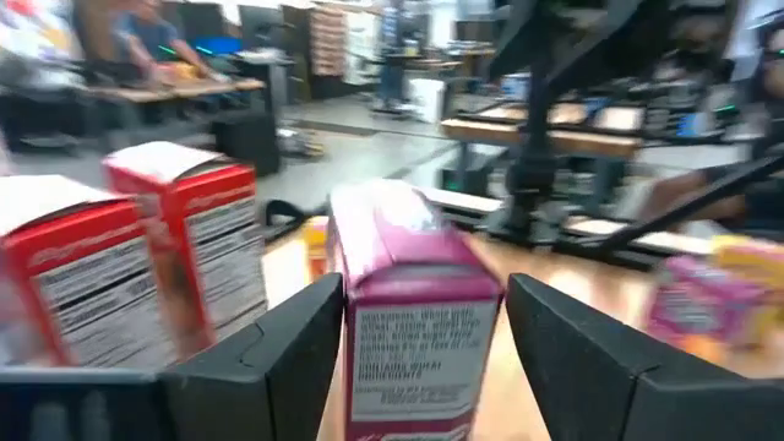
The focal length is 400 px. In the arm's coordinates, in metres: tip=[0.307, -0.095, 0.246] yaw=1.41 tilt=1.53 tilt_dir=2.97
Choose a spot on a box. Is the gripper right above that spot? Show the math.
Box: pixel (410, 321)
Going straight down, the gripper lands at: (431, 293)
Gap right in the image: about -0.007 m
Gap up in the image: about -0.015 m
Image right, in the arm's axes = (cos(yaw), sin(yaw)) = (cos(1.41), sin(1.41)) = (0.160, 0.987)
Image up, in the arm's axes = (-sin(yaw), cos(yaw)) = (-0.987, 0.160)
Move = gap right * image right + gap up * image up = -0.007 * (0.160, 0.987) + (-0.015) * (-0.987, 0.160) = (0.014, -0.009) m
Goal = tip + move = (0.307, -0.095) + (0.014, -0.009) = (0.321, -0.104) m
Distance to move = sqrt(0.014^2 + (-0.009)^2) = 0.017 m
Lined up (within 0.02 m)? 0.017 < 0.02, so yes
